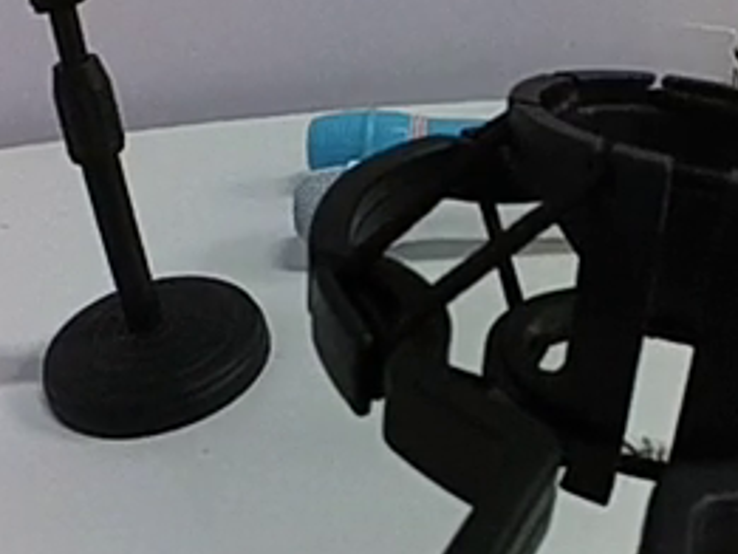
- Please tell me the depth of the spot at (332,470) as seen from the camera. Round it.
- Roughly 37 cm.
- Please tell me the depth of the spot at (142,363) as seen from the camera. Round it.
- Roughly 43 cm.
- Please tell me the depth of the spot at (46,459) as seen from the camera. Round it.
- Roughly 40 cm.
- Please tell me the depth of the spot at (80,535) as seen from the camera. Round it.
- Roughly 36 cm.
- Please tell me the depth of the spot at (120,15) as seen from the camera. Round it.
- Roughly 72 cm.
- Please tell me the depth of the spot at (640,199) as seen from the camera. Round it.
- Roughly 9 cm.
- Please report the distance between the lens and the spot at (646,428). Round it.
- About 37 cm.
